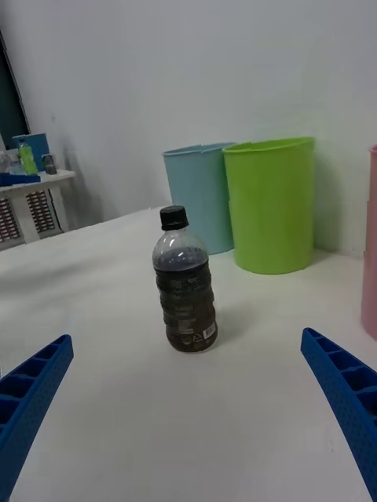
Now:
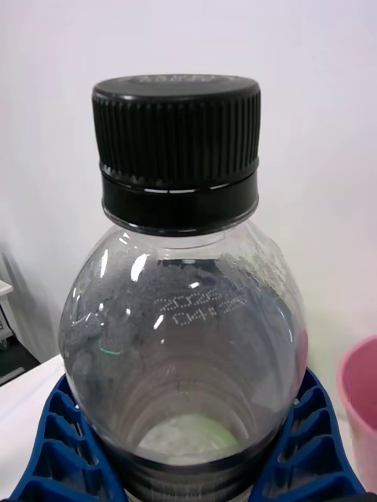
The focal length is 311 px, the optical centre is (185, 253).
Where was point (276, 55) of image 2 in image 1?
out of view
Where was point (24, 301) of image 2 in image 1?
[79, 195]
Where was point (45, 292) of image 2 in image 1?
[101, 182]
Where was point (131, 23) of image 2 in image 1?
out of view
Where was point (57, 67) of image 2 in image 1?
out of view
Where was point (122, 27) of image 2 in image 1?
out of view
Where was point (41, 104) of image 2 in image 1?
out of view
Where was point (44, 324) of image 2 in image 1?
[95, 216]
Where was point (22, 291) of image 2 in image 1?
[78, 184]
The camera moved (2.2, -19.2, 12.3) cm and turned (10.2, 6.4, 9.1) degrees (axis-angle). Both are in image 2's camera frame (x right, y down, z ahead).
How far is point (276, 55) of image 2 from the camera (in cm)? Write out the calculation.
Match in image 1: out of view, so can't triangulate
Depth ≈ 36.4 cm
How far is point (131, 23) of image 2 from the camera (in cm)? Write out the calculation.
Match in image 1: out of view, so can't triangulate
Depth ≈ 50.7 cm
